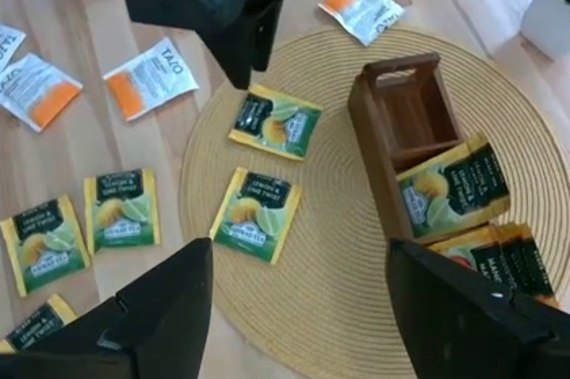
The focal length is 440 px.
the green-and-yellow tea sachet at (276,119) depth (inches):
17.2
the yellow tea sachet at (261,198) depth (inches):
16.0
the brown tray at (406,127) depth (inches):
16.8
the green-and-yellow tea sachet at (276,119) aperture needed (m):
0.074
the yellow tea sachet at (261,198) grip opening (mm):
64
